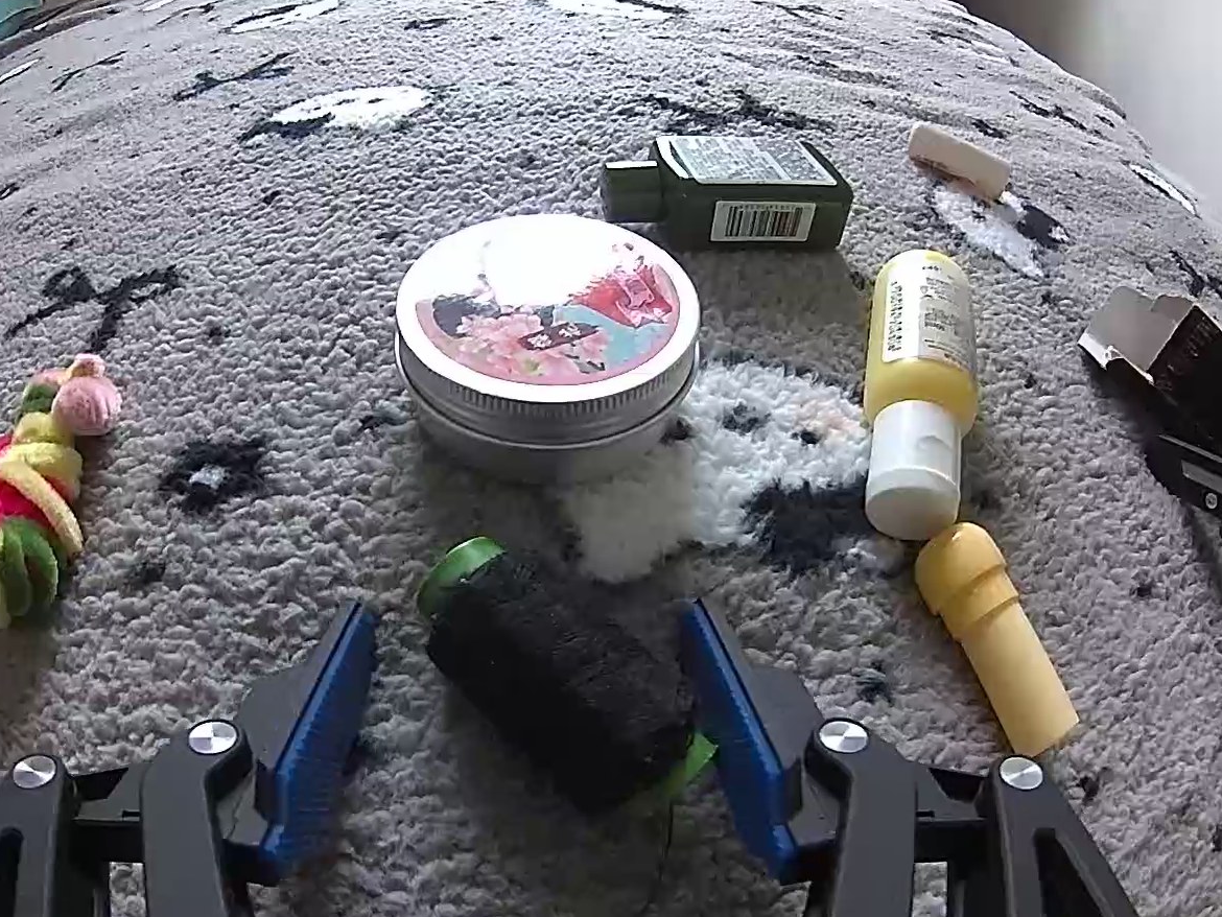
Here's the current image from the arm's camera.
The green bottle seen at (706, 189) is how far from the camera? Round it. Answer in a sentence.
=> The depth is 0.18 m.
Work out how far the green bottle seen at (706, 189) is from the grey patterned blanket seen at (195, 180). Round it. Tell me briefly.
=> 0.21 m or so.
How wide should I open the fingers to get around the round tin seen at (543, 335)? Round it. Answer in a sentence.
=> I'd say 0.06 m.
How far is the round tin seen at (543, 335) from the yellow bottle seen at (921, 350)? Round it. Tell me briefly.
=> About 0.09 m.
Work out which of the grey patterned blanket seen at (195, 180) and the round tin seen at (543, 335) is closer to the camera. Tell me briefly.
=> Closer: the round tin
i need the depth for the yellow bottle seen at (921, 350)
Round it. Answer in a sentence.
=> Its depth is about 0.14 m.
